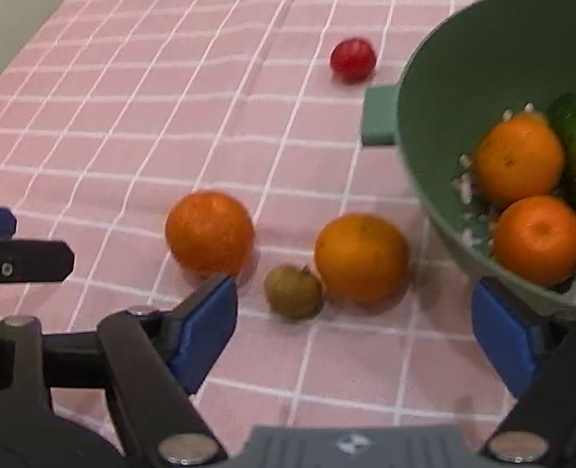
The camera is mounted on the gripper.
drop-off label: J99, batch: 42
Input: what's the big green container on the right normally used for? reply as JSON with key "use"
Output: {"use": "holding food or other items"}
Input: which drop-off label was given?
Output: J99
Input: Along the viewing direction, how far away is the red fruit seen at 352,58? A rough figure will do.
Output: 0.35m
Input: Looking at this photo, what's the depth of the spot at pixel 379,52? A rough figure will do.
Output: 0.38m
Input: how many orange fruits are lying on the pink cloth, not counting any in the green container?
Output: There are two orange fruits on the cloth.
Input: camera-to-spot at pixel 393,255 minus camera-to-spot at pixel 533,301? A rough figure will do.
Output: 0.09m
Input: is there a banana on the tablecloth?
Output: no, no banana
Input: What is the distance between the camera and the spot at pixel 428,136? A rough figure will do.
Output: 0.26m
